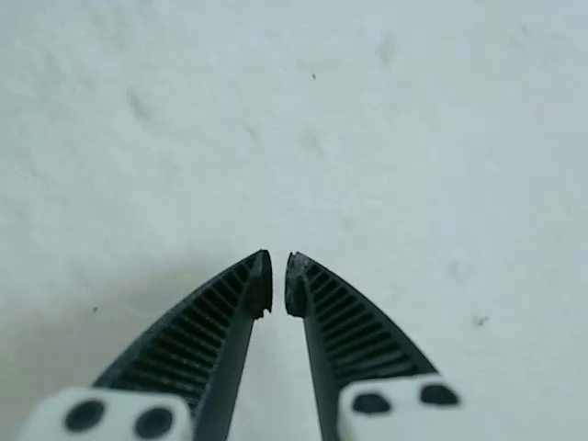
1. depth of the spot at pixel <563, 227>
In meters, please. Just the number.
0.181
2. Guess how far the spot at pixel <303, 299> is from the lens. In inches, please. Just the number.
4.6
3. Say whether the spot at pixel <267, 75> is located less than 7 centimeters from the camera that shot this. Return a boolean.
false
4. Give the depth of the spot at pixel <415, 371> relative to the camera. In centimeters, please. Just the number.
8.5
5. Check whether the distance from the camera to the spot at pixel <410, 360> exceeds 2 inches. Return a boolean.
true
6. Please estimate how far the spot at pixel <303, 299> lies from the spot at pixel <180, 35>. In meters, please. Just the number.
0.109
